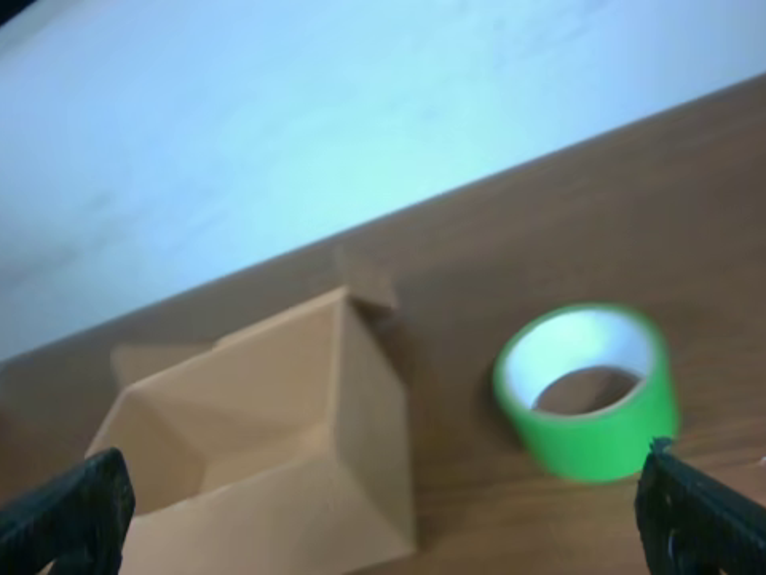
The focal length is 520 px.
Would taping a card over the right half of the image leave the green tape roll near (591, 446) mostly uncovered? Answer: No
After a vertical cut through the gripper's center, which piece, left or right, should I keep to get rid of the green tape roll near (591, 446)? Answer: Left
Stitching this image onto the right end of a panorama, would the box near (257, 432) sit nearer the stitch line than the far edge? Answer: Yes
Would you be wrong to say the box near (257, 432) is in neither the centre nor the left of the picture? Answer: Yes
